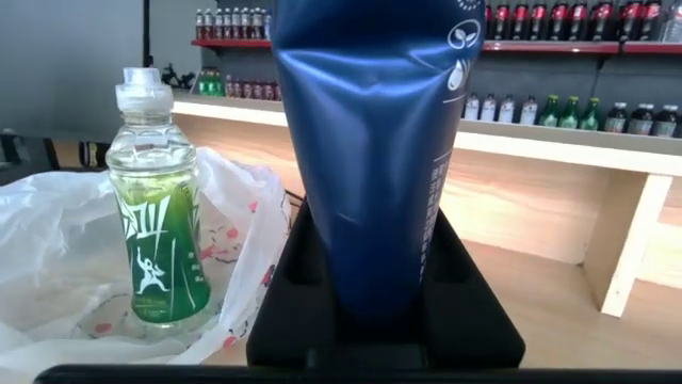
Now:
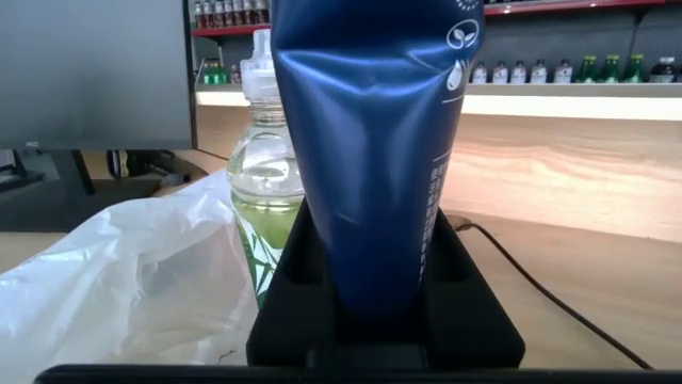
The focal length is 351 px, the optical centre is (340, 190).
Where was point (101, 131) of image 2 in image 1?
[74, 124]
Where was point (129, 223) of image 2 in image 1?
[45, 185]
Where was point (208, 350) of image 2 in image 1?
[106, 291]
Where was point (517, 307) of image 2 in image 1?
hidden
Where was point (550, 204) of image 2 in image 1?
hidden
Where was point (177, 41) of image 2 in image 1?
[139, 56]
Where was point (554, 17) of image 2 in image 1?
[525, 57]
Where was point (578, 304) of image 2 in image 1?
hidden
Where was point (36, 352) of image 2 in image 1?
out of view
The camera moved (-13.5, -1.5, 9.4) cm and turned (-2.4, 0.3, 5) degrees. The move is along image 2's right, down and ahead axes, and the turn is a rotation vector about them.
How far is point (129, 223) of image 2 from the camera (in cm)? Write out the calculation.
Same point in image 1: (45, 185)
Lens distortion: small
Corrected for the turn = (45, 185) rotated by (2.4, -0.3, -5) degrees = (42, 196)
Disparity in x = 42 - 129 = -87 px
Pixels from centre = 42 - 340 = -298 px
Depth = (focal length × move right - pixels from centre × move ahead) / disparity = (351 × (-13.5) - (-298) × 9.4) / (-87) = (-4738.5 - (-2801.2)) / (-87) = -1937.3 / (-87) = 22.3 cm
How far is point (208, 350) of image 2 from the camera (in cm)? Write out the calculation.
Same point in image 1: (106, 291)
Lens distortion: small
Corrected for the turn = (106, 291) rotated by (2.4, -0.3, -5) degrees = (115, 295)
Disparity in x = 115 - 208 = -93 px
Pixels from centre = 115 - 340 = -225 px
Depth = (focal length × move right - pixels from centre × move ahead) / disparity = (351 × (-13.5) - (-225) × 9.4) / (-93) = (-4738.5 - (-2115)) / (-93) = -2623.5 / (-93) = 28.2 cm
